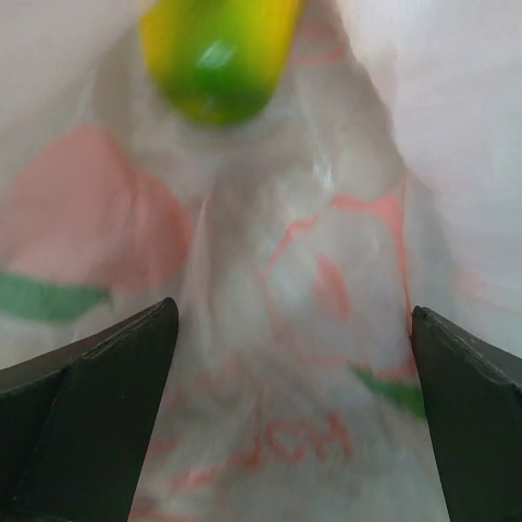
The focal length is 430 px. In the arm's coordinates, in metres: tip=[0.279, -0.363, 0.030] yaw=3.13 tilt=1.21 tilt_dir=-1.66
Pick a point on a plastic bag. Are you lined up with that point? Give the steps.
Plastic bag: at (251, 228)
Going straight down, the gripper lands at: (292, 314)
Error right in the picture ≈ -0.016 m
Error up in the picture ≈ 0.031 m
Picture right, in the arm's axes = (cos(yaw), sin(yaw)) = (cos(3.13), sin(3.13)) = (-1.000, 0.012)
Picture up, in the arm's axes = (-sin(yaw), cos(yaw)) = (-0.012, -1.000)
Move = error right × picture right + error up × picture up = -0.016 × (-1.000, 0.012) + 0.031 × (-0.012, -1.000) = (0.016, -0.031) m
New position = tip + move = (0.279, -0.363) + (0.016, -0.031) = (0.295, -0.394) m
Distance to move = √(0.016² + (-0.031)²) = 0.035 m
Lined up (within 0.02 m)? 0.035 ≥ 0.02, so no
